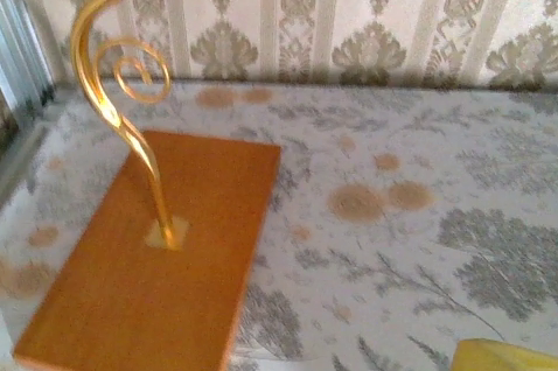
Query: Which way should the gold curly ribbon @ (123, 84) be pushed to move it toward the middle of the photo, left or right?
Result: right
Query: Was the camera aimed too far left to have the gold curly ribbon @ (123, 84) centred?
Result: no
